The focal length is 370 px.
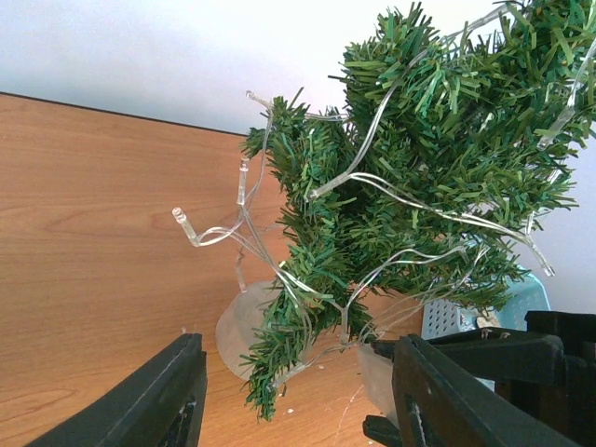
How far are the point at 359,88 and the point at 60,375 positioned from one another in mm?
312

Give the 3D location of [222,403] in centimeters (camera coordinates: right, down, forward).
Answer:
(-6.9, 16.8, 34.1)

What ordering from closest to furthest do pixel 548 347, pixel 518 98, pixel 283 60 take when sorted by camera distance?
pixel 548 347 < pixel 518 98 < pixel 283 60

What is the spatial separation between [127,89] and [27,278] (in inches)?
12.66

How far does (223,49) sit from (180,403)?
55.3cm

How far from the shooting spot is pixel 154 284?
1.255 ft

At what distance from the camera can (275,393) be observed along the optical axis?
0.697ft

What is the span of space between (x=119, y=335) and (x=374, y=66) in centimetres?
31.2

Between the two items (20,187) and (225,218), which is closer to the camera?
(20,187)

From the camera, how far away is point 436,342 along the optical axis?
194 mm

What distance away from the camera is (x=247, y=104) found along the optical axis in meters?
0.64

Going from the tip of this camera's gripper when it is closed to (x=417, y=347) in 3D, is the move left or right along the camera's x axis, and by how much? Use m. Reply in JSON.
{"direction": "right", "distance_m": 0.027}

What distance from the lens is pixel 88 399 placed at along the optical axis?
29.0 cm

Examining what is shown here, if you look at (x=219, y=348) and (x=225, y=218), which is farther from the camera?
(x=225, y=218)

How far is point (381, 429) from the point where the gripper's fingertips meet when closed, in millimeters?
107

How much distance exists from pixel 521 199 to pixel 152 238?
366 mm

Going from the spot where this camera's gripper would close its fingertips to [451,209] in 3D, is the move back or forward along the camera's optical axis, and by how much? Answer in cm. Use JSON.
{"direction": "forward", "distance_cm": 8.5}

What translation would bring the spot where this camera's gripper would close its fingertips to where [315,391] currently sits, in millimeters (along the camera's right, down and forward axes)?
(21, 148, 303)

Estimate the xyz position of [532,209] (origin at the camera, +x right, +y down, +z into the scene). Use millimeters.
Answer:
(124, -8, 188)

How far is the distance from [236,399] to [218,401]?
0.059 feet

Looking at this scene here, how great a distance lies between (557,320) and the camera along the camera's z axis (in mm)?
180

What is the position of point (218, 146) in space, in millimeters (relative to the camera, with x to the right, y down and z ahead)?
(-125, -128, 596)

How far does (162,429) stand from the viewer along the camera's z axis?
2.88 inches

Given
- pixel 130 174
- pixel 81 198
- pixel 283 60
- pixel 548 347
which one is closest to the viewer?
pixel 548 347

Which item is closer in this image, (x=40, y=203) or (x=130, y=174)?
(x=40, y=203)

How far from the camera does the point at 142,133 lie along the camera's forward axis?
526 mm

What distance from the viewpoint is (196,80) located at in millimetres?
563
